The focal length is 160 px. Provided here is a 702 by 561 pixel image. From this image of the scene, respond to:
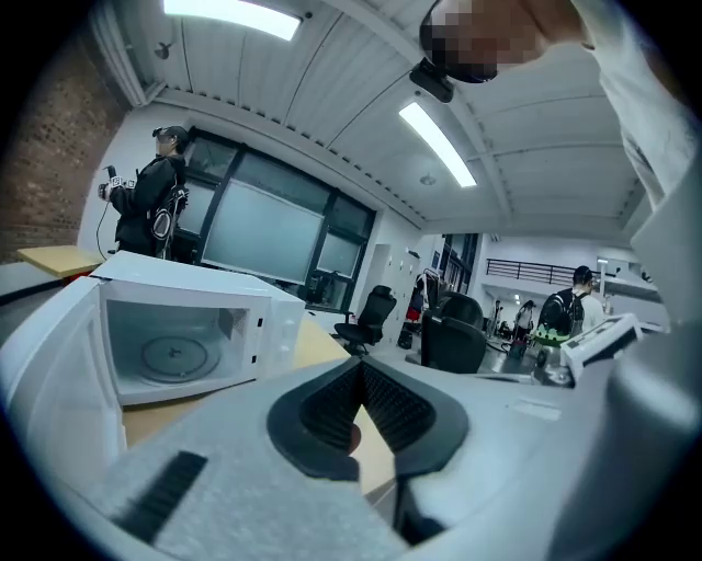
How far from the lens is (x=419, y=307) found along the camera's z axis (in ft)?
11.321

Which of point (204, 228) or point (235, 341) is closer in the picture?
point (235, 341)

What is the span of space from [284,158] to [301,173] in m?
0.366

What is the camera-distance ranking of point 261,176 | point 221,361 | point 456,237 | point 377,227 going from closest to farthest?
point 221,361 → point 261,176 → point 377,227 → point 456,237

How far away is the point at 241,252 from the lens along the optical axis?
7.045 feet

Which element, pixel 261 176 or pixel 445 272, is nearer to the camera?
pixel 261 176

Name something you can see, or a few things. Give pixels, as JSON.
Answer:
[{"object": "round glass turntable", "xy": [173, 356]}]

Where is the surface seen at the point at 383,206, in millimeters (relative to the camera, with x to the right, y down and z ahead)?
(554, -1367, 2982)

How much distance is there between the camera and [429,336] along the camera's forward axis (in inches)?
34.71

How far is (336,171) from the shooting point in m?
2.333

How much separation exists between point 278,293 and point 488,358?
4.557 metres

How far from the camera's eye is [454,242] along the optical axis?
4510mm

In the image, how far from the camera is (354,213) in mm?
3066

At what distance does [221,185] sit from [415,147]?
2.686 metres

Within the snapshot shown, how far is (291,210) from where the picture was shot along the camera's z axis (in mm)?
2452

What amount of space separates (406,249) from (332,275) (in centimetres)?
140.1

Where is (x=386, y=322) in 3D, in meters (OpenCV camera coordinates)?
(0.567, 0.783, 2.813)

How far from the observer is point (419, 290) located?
3570mm
